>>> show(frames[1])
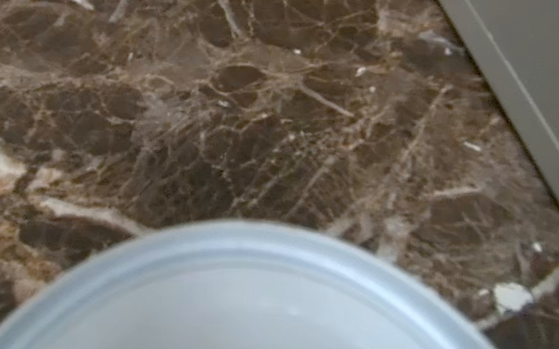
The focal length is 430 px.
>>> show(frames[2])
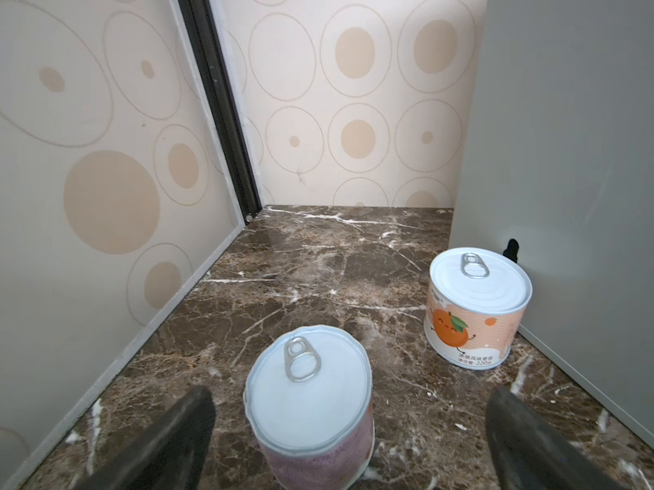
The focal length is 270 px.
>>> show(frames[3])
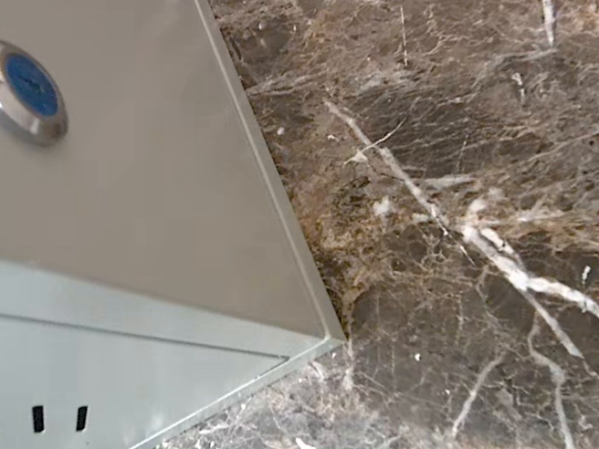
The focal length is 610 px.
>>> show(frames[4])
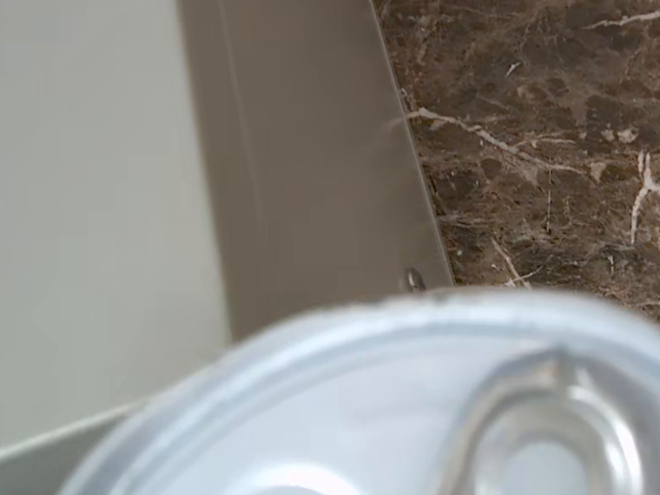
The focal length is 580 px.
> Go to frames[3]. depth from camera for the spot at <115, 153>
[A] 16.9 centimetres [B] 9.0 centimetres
A
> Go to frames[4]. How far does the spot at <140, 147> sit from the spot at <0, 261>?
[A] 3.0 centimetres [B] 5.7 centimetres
A
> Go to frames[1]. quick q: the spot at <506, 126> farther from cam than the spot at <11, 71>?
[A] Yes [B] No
A
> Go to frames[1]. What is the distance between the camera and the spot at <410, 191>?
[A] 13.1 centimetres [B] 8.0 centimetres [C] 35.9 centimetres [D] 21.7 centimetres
A
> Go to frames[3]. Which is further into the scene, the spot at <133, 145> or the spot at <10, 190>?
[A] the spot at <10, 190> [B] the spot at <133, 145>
B
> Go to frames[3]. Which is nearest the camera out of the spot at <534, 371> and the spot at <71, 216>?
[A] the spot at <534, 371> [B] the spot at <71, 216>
B
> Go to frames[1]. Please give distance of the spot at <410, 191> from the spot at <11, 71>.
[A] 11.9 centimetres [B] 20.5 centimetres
A
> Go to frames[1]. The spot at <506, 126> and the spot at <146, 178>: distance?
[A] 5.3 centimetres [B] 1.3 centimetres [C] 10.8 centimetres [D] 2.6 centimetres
C
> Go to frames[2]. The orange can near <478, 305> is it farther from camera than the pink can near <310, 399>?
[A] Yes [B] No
A
